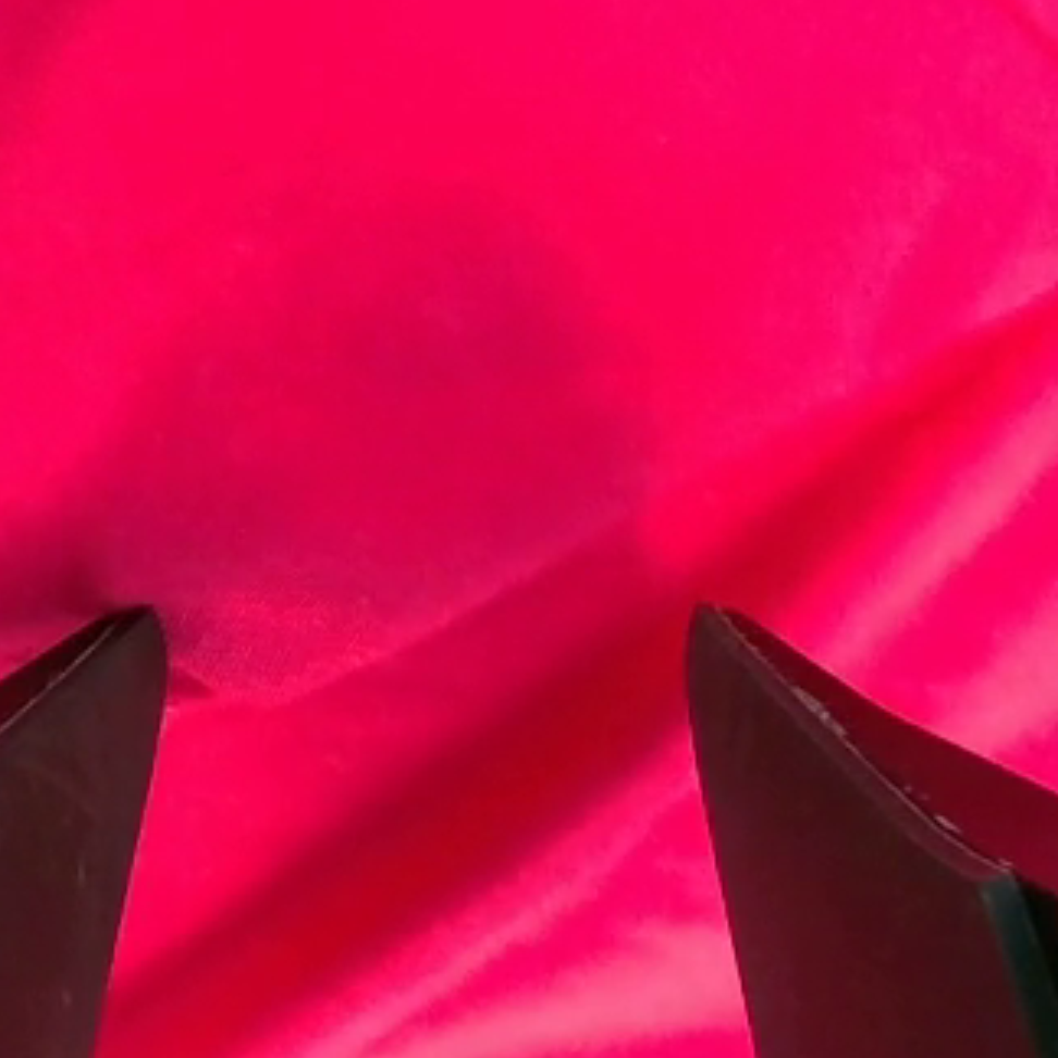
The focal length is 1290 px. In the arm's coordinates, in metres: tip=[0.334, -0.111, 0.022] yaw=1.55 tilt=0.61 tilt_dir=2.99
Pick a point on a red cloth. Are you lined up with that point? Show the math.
Red cloth: pixel (416, 187)
Spot straight below the gripper: (415, 603)
Gap right in the image ~ 0.000 m
Gap up in the image ~ 0.049 m
Image right, in the arm's axes = (cos(yaw), sin(yaw)) = (cos(1.55), sin(1.55)) = (0.021, 1.000)
Image up, in the arm's axes = (-sin(yaw), cos(yaw)) = (-1.000, 0.021)
Move = gap right * image right + gap up * image up = 0.000 * (0.021, 1.000) + 0.049 * (-1.000, 0.021) = (-0.049, 0.001) m
Target = tip + move = (0.334, -0.111) + (-0.049, 0.001) = (0.285, -0.110) m
Distance to move = sqrt((-0.049)**2 + 0.001**2) = 0.049 m
Lined up (within 0.02 m)? 0.049 >= 0.02, so no
